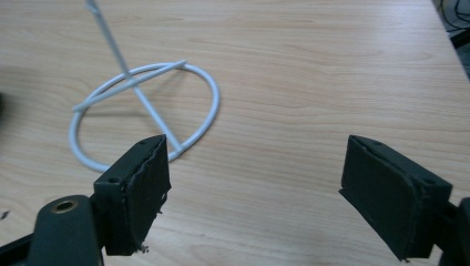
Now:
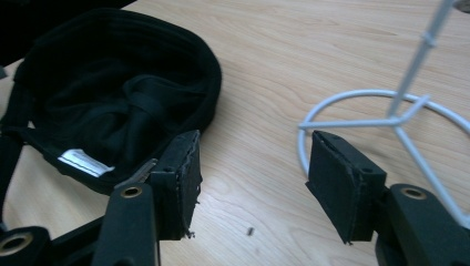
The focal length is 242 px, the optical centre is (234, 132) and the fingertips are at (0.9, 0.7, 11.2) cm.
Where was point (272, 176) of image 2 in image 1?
[41, 160]
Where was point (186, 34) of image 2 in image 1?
out of view
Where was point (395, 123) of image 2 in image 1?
[130, 85]
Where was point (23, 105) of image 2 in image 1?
out of view
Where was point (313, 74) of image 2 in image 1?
[105, 64]
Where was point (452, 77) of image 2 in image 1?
[211, 43]
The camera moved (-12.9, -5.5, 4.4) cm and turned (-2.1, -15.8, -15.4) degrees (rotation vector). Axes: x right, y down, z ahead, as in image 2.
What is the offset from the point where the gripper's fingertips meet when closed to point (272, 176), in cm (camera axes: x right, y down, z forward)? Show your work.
Match in image 1: (41, 160)
Lens distortion: small
Without the rotation = (41, 160) rotated by (2.1, 15.8, 15.4) degrees = (133, 111)
Shift in x = 133 - 272 = -139 px
Pixels from centre = 133 - 234 = -101 px
Depth = (focal length * move right - pixels from centre * move ahead) / shift = (242 * (-12.9) - (-101) * 4.4) / (-139) = (-3121.8 - (-444.4)) / (-139) = -2677.4 / (-139) = 19.3 cm
Right of the camera = (x - centre x) * depth / focal length = (272 - 234) * 19.3 / 242 = 3.0 cm
Down from the camera = (y - centre y) * depth / focal length = (176 - 132) * 19.3 / 242 = 3.5 cm
From the fingertips = (right, down, depth) - fingertips = (3.0, 3.5, 19.3) - (0.9, 0.7, 11.2) = (2.1, 2.8, 8.1) cm
Between the fingers? no
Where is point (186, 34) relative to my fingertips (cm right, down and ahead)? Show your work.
Match in image 1: out of view, so can't triangulate
Depth: about 24.8 cm
Right of the camera = (x - centre x) * depth / focal length = (186 - 234) * 24.8 / 242 = -4.9 cm
Down from the camera = (y - centre y) * depth / focal length = (34 - 132) * 24.8 / 242 = -10.0 cm
From the fingertips = (right, down, depth) - fingertips = (-4.9, -10.0, 24.8) - (0.9, 0.7, 11.2) = (-5.8, -10.7, 13.6) cm
Between the fingers? no
